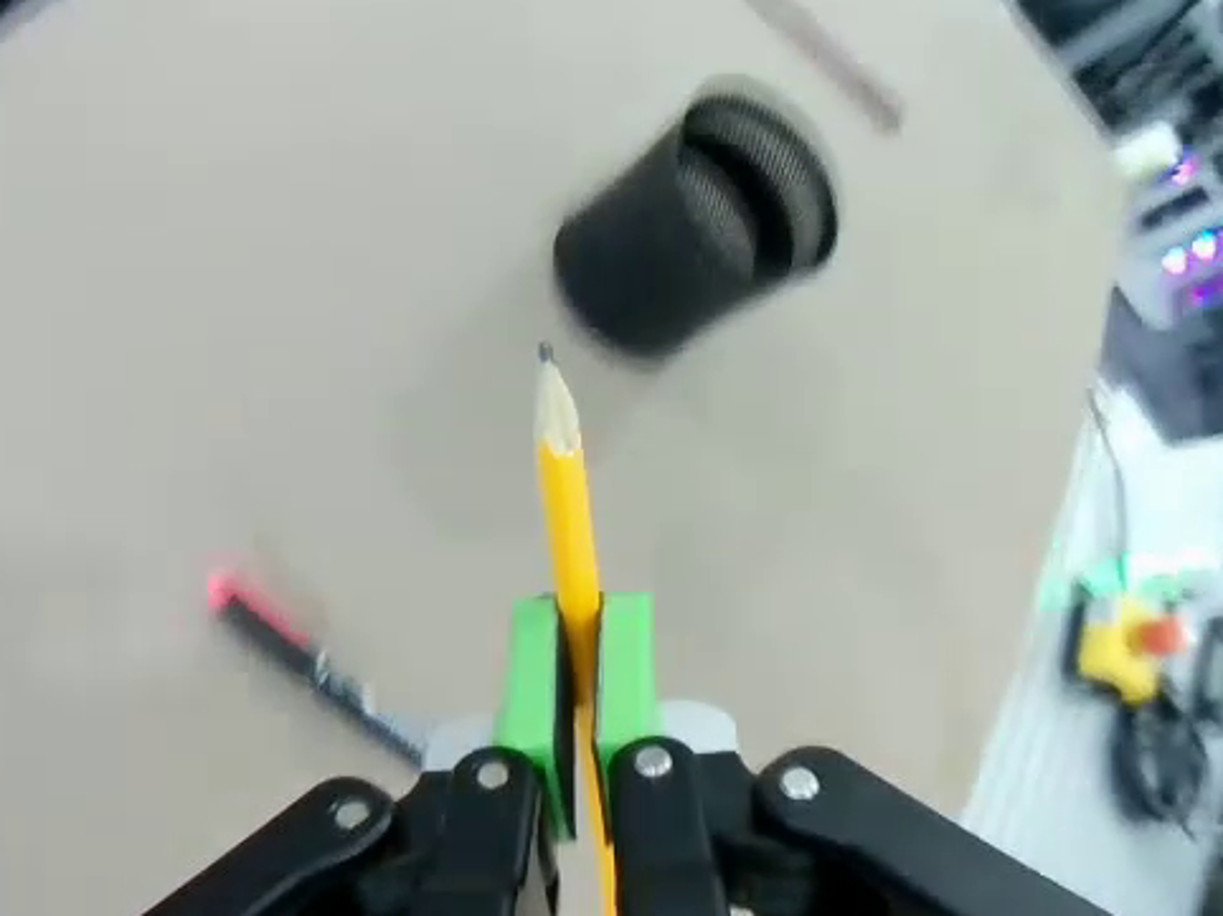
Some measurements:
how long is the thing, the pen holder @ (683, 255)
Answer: 122 millimeters
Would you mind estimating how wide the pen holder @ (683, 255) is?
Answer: 70 millimeters
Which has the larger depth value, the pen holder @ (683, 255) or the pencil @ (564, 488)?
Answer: the pen holder
